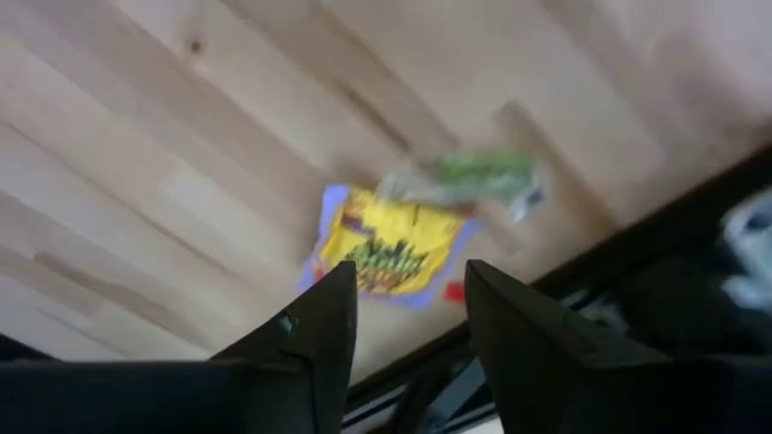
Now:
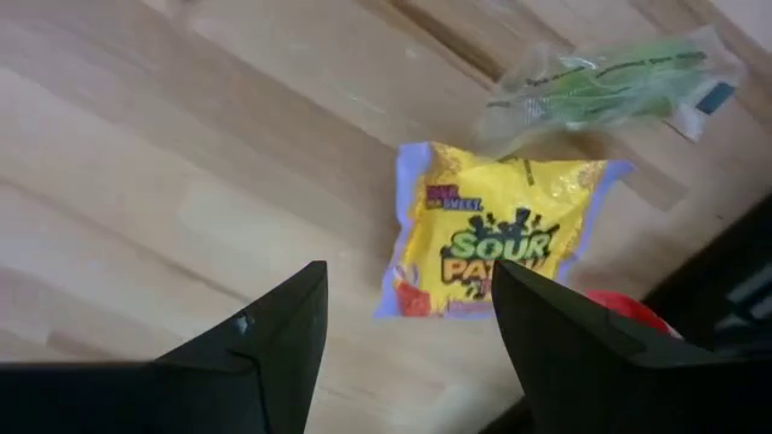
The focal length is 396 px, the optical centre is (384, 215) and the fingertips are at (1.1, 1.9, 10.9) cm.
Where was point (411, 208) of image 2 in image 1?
[330, 224]
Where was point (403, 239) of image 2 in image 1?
[321, 242]
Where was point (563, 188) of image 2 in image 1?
[434, 232]
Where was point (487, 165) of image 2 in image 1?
[385, 208]
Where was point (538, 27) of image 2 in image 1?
[437, 123]
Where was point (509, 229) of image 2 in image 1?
[392, 251]
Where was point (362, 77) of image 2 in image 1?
[313, 128]
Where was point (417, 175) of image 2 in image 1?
[337, 205]
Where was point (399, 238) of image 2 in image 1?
[319, 241]
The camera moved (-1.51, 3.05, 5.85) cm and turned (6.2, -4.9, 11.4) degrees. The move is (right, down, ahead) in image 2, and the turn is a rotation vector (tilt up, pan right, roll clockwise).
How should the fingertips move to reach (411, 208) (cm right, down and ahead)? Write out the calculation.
Match in image 1: (330, 224)
Lens distortion: small
With the camera's turn undone = (330, 224) rotated by (-6.2, 4.9, -11.4) degrees = (371, 274)
Shift in y = 274 - 208 = 66 px
Pixels from centre = 274 - 215 = 59 px
Depth = (focal length * move down - pixels from centre * move ahead) / shift = (396 * 3.05 - 59 * 5.85) / 66 = (1207.8 - 345.15) / 66 = 862.65 / 66 = 13.1 cm
Right of the camera = (x - centre x) * depth / focal length = (411 - 384) * 13.1 / 396 = 0.9 cm
Down from the camera = (y - centre y) * depth / focal length = (208 - 215) * 13.1 / 396 = -0.2 cm
From the fingertips = (right, down, depth) - fingertips = (0.9, -0.2, 13.1) - (1.1, 1.9, 10.9) = (-0.2, -2.1, 2.2) cm
Is that point where the fingertips would close? no
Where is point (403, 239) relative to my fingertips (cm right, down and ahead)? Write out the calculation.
Match in image 1: (321, 242)
Lens distortion: small
With the camera's turn undone = (321, 242) rotated by (-6.2, 4.9, -11.4) degrees = (365, 294)
Shift in y = 294 - 239 = 55 px
Pixels from centre = 294 - 215 = 79 px
Depth = (focal length * move down - pixels from centre * move ahead) / shift = (396 * 3.05 - 79 * 5.85) / 55 = (1207.8 - 462.15) / 55 = 745.65 / 55 = 13.6 cm
Right of the camera = (x - centre x) * depth / focal length = (403 - 384) * 13.6 / 396 = 0.7 cm
Down from the camera = (y - centre y) * depth / focal length = (239 - 215) * 13.6 / 396 = 0.8 cm
From the fingertips = (right, down, depth) - fingertips = (0.7, 0.8, 13.6) - (1.1, 1.9, 10.9) = (-0.4, -1.1, 2.7) cm
Is that point where the fingertips would close? no
